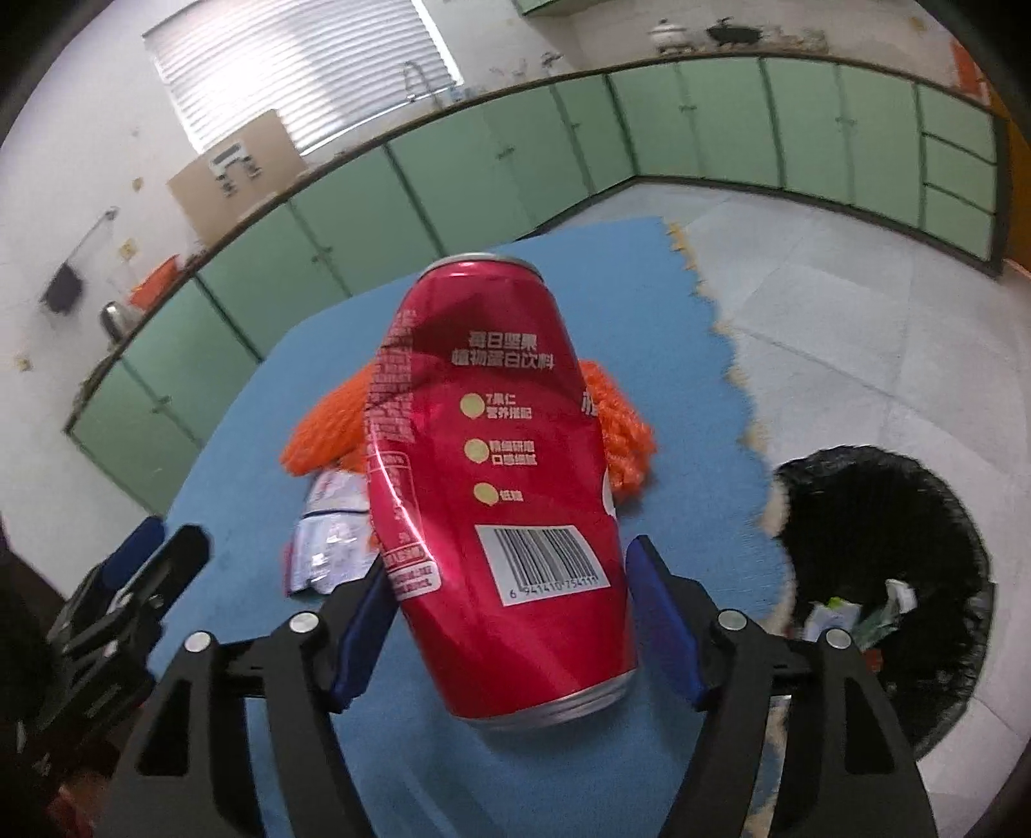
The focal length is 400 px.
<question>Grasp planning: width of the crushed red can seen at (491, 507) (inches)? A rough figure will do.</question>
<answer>3</answer>
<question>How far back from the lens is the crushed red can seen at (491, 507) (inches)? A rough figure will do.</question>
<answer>4</answer>
